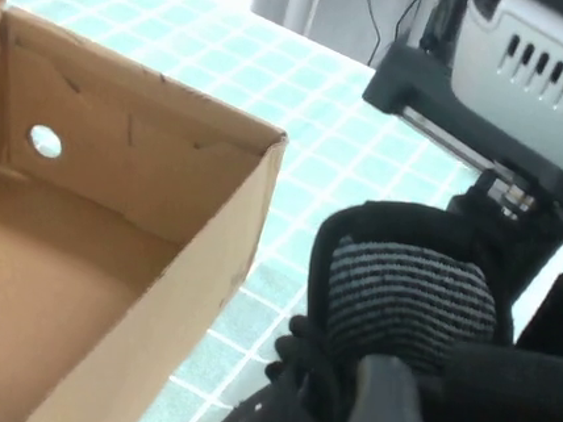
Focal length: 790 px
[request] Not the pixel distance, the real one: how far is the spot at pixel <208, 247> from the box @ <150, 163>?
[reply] They're about 140 mm apart.
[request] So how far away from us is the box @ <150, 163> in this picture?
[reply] 540 mm, roughly.
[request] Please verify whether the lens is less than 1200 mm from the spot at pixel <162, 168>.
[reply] yes
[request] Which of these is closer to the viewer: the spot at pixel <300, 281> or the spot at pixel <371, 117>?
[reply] The nearer one is the spot at pixel <300, 281>.
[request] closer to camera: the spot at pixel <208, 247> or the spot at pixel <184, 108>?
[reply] The spot at pixel <208, 247> is closer to the camera.
